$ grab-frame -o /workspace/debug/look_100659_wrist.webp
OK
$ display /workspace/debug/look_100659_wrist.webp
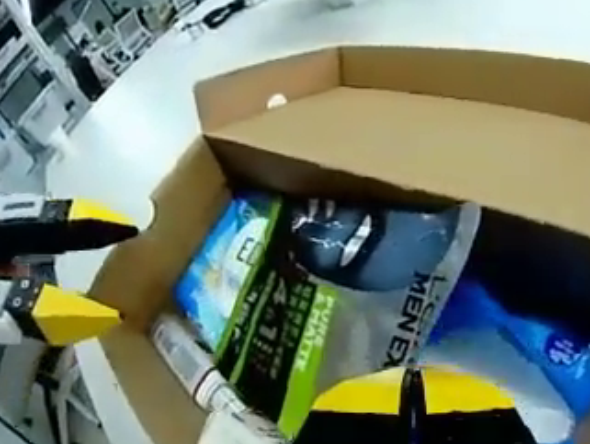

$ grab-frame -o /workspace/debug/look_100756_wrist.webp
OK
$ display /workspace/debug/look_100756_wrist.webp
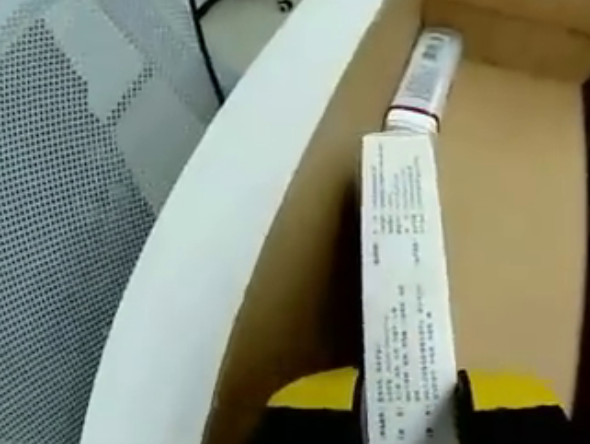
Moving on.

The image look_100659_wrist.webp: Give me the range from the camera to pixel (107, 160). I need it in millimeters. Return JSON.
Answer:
{"result_mm": 733}
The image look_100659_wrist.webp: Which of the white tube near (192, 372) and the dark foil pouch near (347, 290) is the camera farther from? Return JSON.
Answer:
{"result": "white tube"}
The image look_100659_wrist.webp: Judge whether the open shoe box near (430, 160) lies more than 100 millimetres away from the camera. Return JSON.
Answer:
{"result": true}
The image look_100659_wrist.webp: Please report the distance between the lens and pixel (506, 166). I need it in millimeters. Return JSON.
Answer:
{"result_mm": 151}
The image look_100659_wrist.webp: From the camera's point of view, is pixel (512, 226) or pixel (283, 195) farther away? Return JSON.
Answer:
{"result": "pixel (283, 195)"}
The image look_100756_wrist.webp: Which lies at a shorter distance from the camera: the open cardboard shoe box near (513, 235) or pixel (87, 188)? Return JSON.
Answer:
{"result": "open cardboard shoe box near (513, 235)"}
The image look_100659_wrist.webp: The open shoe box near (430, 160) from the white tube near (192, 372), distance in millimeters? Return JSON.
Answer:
{"result_mm": 196}
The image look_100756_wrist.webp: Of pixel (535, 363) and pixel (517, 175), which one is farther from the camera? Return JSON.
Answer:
{"result": "pixel (517, 175)"}
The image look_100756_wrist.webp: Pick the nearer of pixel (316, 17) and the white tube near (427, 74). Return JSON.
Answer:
{"result": "white tube near (427, 74)"}
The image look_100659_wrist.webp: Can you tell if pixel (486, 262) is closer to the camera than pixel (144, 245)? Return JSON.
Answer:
{"result": true}
